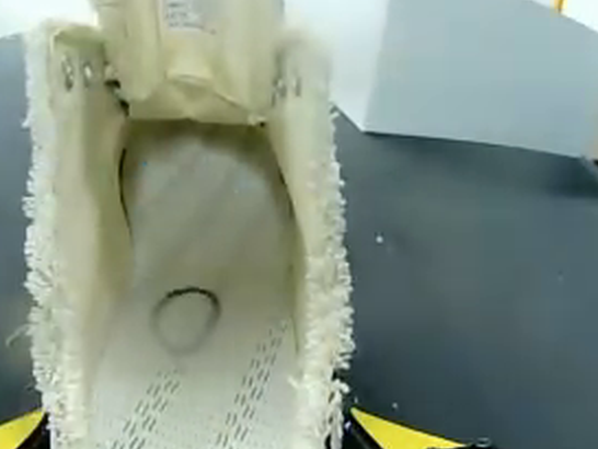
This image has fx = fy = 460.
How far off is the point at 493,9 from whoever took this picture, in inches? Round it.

That's 13in.

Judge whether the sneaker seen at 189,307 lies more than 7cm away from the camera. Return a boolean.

True

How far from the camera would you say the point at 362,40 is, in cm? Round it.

I'd say 34cm.

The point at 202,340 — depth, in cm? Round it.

Approximately 14cm.

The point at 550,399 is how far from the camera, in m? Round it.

Estimated at 0.16m.

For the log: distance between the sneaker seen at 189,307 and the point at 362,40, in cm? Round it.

It comes to 27cm.

